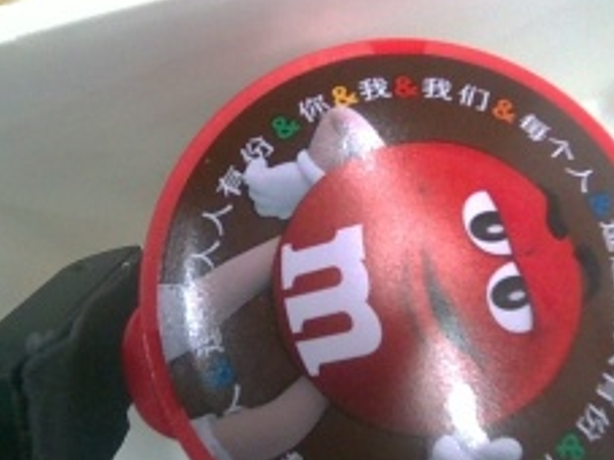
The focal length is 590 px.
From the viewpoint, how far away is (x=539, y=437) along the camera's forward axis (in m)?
0.062

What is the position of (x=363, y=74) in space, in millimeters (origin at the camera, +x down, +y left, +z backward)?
(-19, -7, -74)

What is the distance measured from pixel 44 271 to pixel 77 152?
3.7 cm

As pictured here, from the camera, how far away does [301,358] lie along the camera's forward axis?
6.4cm

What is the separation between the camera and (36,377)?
0.212ft

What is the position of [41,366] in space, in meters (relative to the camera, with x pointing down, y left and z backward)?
(0.015, 0.029, -0.066)

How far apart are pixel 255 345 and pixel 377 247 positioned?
0.057 ft

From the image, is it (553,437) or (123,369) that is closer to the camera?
(553,437)

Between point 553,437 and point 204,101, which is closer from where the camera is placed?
point 553,437

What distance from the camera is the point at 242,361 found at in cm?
6.5

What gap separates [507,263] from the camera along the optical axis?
0.067m

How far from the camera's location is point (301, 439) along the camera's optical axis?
0.062 meters

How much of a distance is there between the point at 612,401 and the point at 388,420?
0.026 m

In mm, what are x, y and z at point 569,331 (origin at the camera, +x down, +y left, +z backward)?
(12, -30, -65)

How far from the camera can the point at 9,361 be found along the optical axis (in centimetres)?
6.4

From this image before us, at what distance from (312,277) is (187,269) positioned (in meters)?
0.014

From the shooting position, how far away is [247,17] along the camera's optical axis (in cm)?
7.8

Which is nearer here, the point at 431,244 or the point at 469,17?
the point at 431,244

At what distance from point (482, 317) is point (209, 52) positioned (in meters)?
0.051

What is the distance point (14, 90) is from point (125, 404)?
1.77 inches

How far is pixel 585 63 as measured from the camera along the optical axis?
128 millimetres
